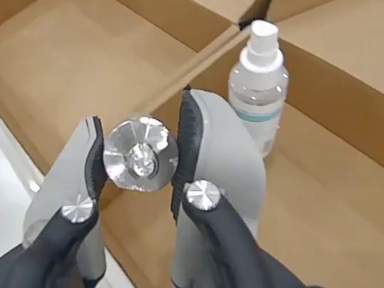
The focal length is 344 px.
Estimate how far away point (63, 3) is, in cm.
48.9
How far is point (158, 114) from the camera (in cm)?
28.4
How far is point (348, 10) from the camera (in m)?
0.343
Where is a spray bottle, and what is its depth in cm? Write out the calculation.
Location: (258, 92)
Edges: (227, 80), (286, 94)
Apparent size = √((286 − 227)² + (94 − 80)²) = 61 px
Real size ≈ 4.1 cm
Distance = focal length × real size ÷ apparent size = 344 × 4.1 ÷ 61 = 23.1 cm
